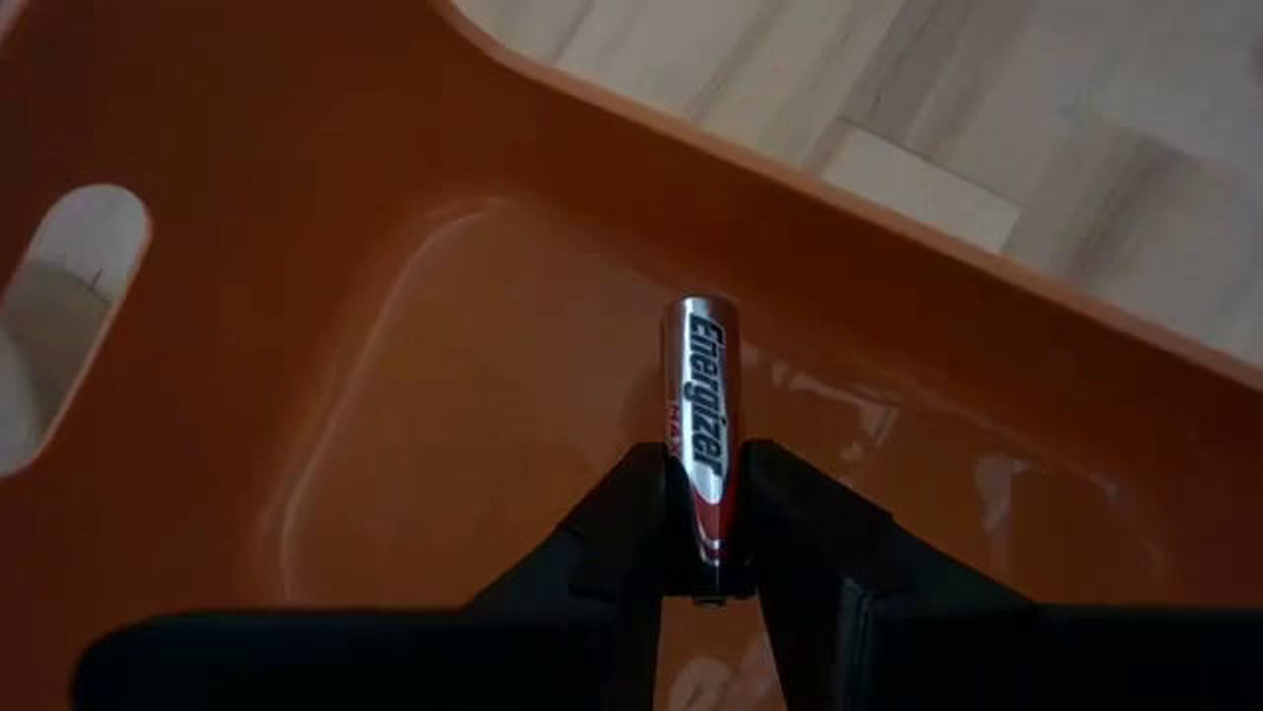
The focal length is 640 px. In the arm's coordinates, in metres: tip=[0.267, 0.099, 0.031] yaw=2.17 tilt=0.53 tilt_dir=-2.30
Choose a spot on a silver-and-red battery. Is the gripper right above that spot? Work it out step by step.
Silver-and-red battery: pixel (701, 376)
Spot straight below the gripper: (694, 473)
Gap right in the image ≈ 0.002 m
Gap up in the image ≈ 0.016 m
Image right, in the arm's axes = (cos(yaw), sin(yaw)) = (cos(2.17), sin(2.17)) = (-0.564, 0.826)
Image up, in the arm's axes = (-sin(yaw), cos(yaw)) = (-0.826, -0.564)
Move = gap right * image right + gap up * image up = 0.002 * (-0.564, 0.826) + 0.016 * (-0.826, -0.564) = (-0.014, -0.007) m
Goal = tip + move = (0.267, 0.099) + (-0.014, -0.007) = (0.253, 0.092) m
Length of the move = sqrt((-0.014)^2 + (-0.007)^2) = 0.016 m
Lined up (within 0.02 m)? 0.016 < 0.02, so yes
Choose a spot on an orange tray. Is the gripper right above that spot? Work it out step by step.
Orange tray: pixel (393, 297)
Spot straight below the gripper: (694, 473)
Gap right in the image ≈ -0.075 m
Gap up in the image ≈ 0.043 m
Image right, in the arm's axes = (cos(yaw), sin(yaw)) = (cos(2.17), sin(2.17)) = (-0.564, 0.826)
Image up, in the arm's axes = (-sin(yaw), cos(yaw)) = (-0.826, -0.564)
Move = gap right * image right + gap up * image up = -0.075 * (-0.564, 0.826) + 0.043 * (-0.826, -0.564) = (0.007, -0.086) m
Goal = tip + move = (0.267, 0.099) + (0.007, -0.086) = (0.274, 0.013) m
Length of the move = sqrt(0.007^2 + (-0.086)^2) = 0.086 m
Lined up (within 0.02 m)? 0.086 >= 0.02, so no
